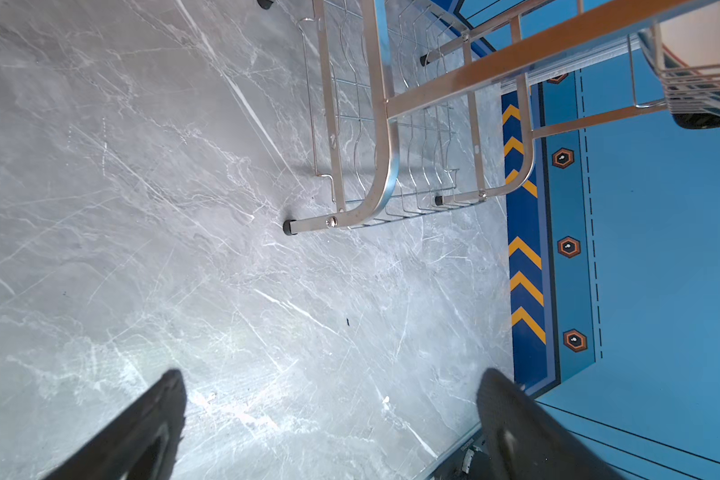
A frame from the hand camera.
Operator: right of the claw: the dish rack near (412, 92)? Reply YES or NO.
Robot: YES
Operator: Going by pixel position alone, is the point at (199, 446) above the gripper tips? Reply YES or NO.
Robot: NO
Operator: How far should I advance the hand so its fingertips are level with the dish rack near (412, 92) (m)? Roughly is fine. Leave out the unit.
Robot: 0.14
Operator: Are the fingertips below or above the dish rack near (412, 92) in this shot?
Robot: below
